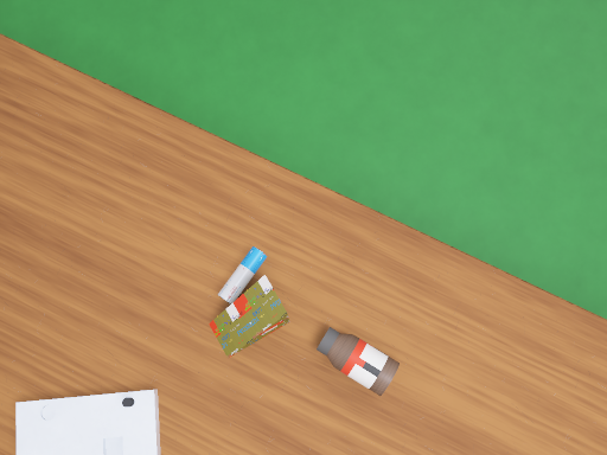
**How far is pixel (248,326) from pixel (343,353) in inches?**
4.3 in.

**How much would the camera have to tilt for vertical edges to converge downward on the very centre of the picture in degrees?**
12 deg.

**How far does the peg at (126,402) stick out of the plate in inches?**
0.6 in.

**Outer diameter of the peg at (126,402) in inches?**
0.4 in.

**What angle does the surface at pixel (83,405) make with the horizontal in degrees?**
0 deg.

